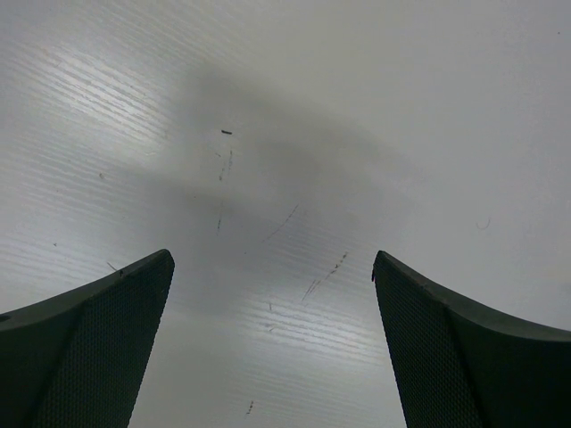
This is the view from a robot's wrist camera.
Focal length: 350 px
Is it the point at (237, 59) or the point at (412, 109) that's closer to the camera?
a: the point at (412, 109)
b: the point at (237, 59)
b
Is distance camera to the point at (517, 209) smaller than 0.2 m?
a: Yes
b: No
b
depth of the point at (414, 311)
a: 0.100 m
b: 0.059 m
a
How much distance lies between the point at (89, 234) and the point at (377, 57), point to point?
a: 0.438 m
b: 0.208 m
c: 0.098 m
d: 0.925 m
b
